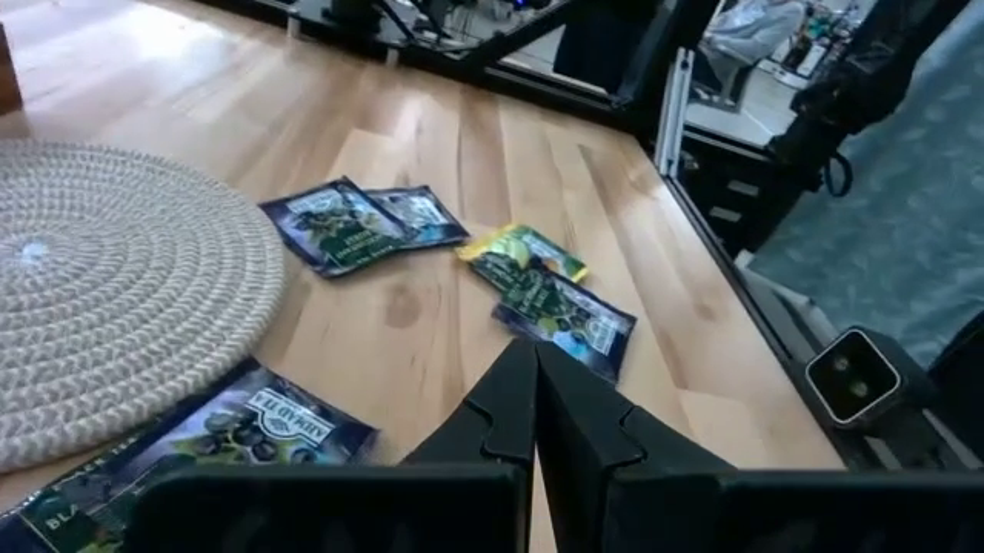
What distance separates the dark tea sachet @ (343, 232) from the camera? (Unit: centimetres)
28.3 centimetres
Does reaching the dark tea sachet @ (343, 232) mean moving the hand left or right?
left
